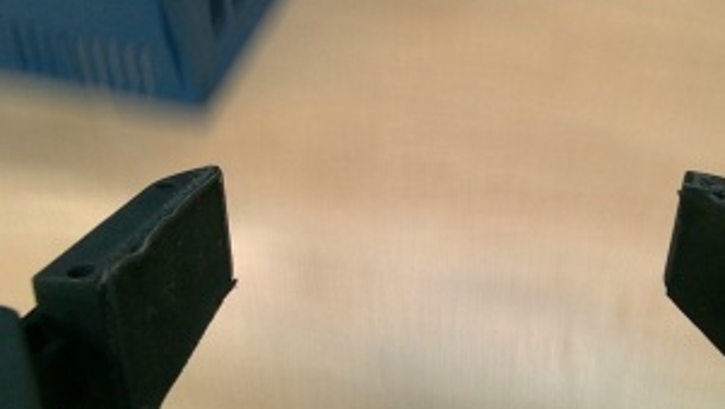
In this picture, how far from the camera is the point at <567, 203> in millimetres? Tell me briefly. Roughly 176 mm from the viewpoint.
In this picture, how far from the camera is the point at <237, 37> in millimetres? Tell me briefly. Roughly 221 mm from the viewpoint.
In this picture, how far from the camera is the point at <588, 338> in millimetres? Tell me briefly. Roughly 148 mm from the viewpoint.
In this picture, how far from the camera is the point at <309, 133> in millimetres? Tell me briefly. Roughly 196 mm from the viewpoint.
In this picture, how far from the camera is the point at <307, 133> in millimetres? Tell me briefly. Roughly 196 mm from the viewpoint.
In this picture, how far from the camera is the point at <232, 374> in millimetres? Tell me briefly. Roughly 148 mm from the viewpoint.
depth from camera for the point at <627, 186>
Measure in millimetres. Tell me briefly. Roughly 179 mm from the viewpoint.
dist the point at <309, 133> to the point at <567, 203> in millimetres? Tell me briefly. Best guess: 96 mm.
